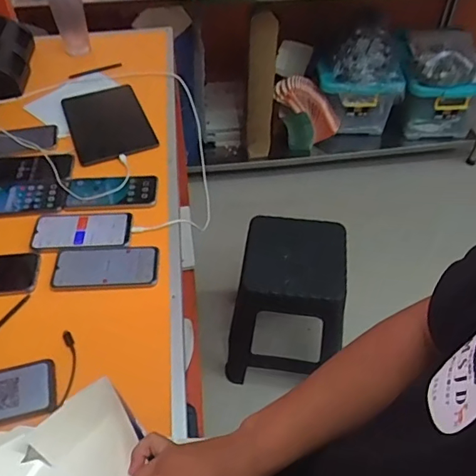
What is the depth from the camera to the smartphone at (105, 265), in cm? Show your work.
Edges: (54, 269), (157, 265)
Real size across the line of sight ≈ 16.9 cm
Size in the image = √((157 - 54)² + (269 - 265)²) = 103 px
Focal length ≈ 480 px
Distance = focal length × real size / size in the image = 480 × 16.9 / 103 = 78.8 cm
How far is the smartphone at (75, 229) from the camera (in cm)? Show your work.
Edges: (33, 232), (130, 228)
Real size across the line of sight ≈ 17.0 cm
Size in the image = √((130 - 33)² + (232 - 228)²) = 97 px
Distance = focal length × real size / size in the image = 480 × 17.0 / 97 = 84.1 cm
